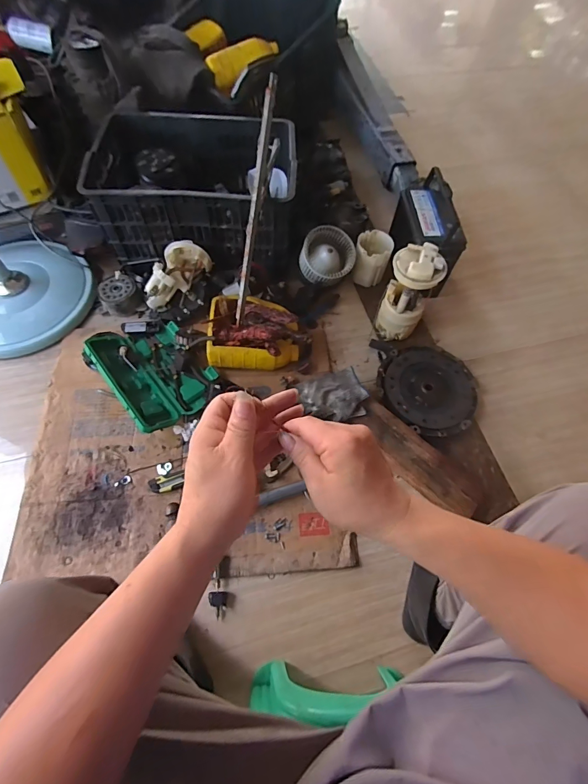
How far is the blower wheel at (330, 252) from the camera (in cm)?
103.7
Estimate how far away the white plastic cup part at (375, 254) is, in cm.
108.0
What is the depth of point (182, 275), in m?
0.92
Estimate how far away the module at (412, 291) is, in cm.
94.6
